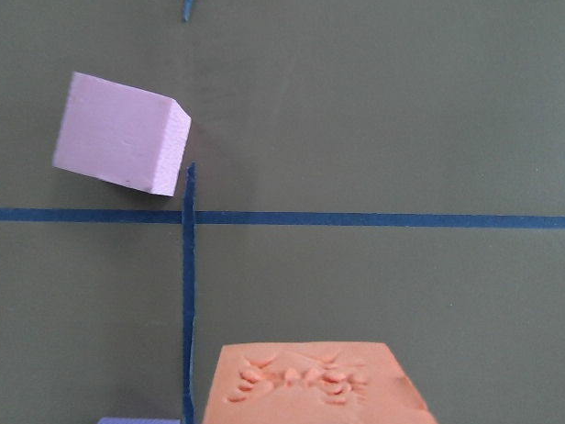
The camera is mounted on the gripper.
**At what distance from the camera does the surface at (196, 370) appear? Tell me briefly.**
Roughly 12.8 inches from the viewpoint.

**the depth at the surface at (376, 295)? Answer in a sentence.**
It's roughly 13.0 inches from the lens.

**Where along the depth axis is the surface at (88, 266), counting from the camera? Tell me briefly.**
Looks like 12.6 inches.

